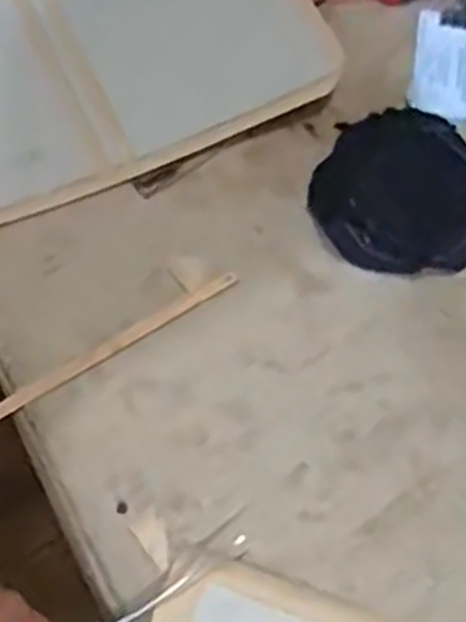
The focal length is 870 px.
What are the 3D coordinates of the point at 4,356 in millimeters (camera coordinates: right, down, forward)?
(-188, 37, 713)

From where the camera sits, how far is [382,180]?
2.604 ft

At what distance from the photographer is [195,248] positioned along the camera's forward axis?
2.505 ft

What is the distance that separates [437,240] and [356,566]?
296mm

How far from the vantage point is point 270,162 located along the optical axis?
0.799 m

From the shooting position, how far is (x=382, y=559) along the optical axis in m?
0.674

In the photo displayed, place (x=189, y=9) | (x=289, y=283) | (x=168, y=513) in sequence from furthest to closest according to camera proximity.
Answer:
(x=189, y=9) → (x=289, y=283) → (x=168, y=513)

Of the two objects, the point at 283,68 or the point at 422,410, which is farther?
the point at 283,68

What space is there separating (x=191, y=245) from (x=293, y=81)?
18.9 cm

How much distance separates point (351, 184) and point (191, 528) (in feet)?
1.109

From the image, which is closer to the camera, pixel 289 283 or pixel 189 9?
pixel 289 283

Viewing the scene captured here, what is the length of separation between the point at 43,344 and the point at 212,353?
14.1 cm

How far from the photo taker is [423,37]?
881 millimetres

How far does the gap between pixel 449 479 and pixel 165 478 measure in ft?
0.741

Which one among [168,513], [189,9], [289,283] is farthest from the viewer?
[189,9]

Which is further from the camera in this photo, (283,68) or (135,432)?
(283,68)

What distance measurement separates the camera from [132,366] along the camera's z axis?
71.4 cm

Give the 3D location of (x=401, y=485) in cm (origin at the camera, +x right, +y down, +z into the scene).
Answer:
(13.3, 13.8, 69.4)

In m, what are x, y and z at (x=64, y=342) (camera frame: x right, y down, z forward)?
(-0.140, 0.026, 0.720)

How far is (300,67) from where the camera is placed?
812 mm

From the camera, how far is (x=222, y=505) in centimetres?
67.9

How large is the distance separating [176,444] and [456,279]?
291 millimetres

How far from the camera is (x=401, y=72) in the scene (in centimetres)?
87.1
